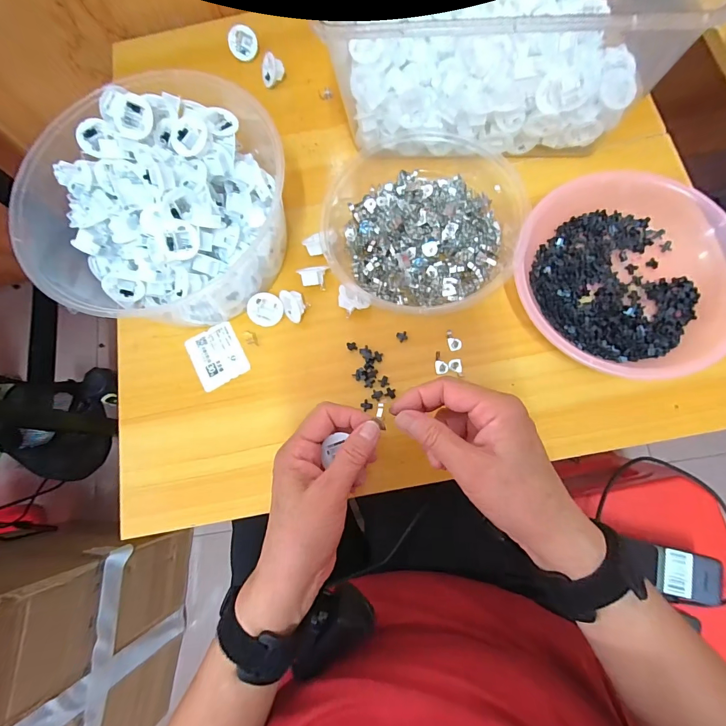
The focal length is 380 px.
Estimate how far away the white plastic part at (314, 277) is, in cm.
37.7
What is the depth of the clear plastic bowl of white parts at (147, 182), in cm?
35.8
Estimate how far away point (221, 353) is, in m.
0.379
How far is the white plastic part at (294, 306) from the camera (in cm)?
36.9
